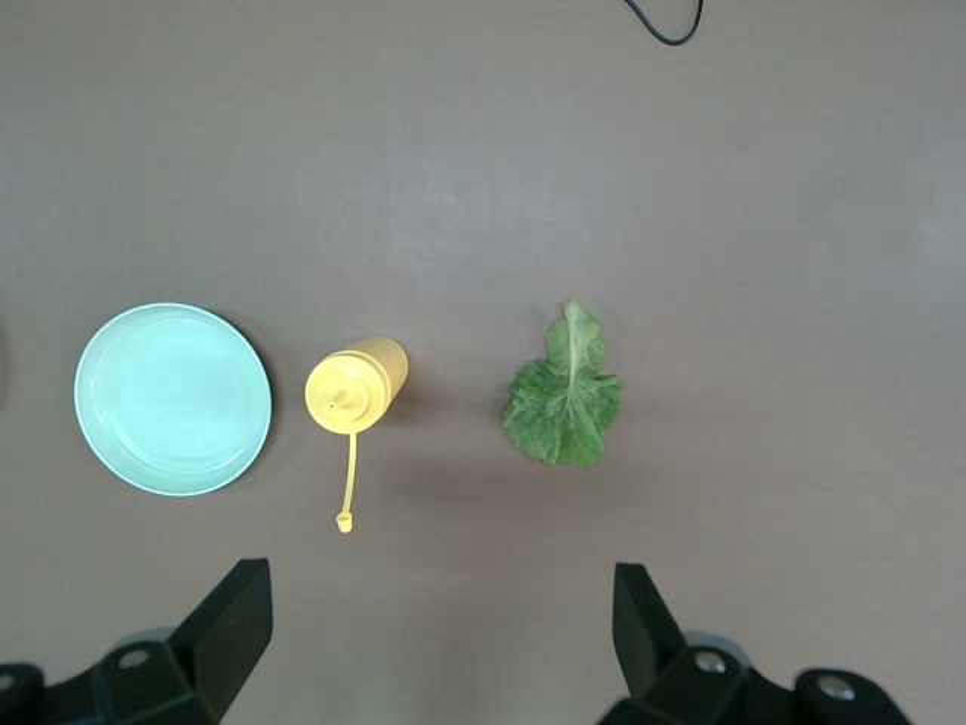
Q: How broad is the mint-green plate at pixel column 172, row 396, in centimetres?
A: I'd estimate 19.8 cm.
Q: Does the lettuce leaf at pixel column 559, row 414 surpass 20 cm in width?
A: no
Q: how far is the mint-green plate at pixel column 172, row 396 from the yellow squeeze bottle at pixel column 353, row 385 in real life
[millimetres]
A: roughly 281 mm
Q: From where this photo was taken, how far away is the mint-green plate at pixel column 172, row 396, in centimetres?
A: Around 60.1 cm.
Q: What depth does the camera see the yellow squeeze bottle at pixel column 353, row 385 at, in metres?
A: It's 0.436 m away.
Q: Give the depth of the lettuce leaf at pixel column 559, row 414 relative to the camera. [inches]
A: 23.5 in from the camera.
